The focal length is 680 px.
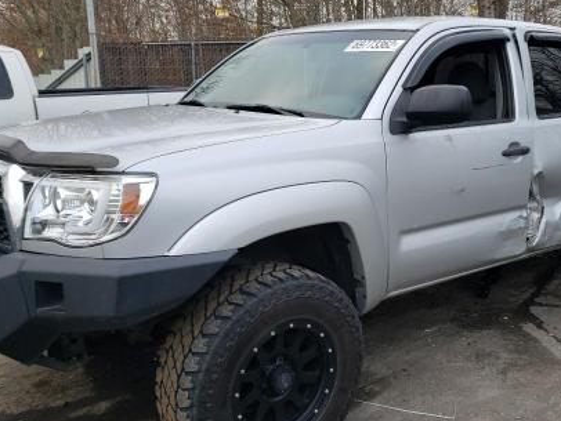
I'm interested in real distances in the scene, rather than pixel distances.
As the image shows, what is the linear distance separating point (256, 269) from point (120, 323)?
0.56 m

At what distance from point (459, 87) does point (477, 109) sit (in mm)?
824

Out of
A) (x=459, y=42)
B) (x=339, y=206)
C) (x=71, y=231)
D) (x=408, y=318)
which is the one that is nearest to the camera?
(x=71, y=231)

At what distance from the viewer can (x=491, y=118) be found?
12.1 ft

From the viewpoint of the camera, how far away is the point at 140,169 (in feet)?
7.73

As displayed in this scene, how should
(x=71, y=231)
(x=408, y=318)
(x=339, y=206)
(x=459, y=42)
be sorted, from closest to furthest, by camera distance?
(x=71, y=231), (x=339, y=206), (x=459, y=42), (x=408, y=318)

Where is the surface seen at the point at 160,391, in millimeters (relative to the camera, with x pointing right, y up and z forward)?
(-440, -670, 2531)

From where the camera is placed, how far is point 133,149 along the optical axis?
2.50m

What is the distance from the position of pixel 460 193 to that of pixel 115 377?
202 cm

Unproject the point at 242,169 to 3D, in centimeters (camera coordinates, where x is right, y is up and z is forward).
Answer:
(-14, 15, 255)

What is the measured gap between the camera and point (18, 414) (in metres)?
3.25

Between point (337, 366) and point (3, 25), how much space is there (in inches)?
769

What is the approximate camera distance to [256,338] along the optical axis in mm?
2504

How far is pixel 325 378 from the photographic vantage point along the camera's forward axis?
2.77m

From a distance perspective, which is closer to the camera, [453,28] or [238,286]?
[238,286]

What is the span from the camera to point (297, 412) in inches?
108

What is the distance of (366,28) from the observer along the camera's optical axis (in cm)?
364

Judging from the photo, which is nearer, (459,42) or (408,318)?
(459,42)

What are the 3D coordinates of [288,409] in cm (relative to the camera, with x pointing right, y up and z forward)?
(3, -80, 272)

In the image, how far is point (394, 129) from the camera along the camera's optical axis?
305cm

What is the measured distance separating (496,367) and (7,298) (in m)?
2.50

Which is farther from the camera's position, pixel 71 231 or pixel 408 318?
pixel 408 318

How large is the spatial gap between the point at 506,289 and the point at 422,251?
78.7 inches
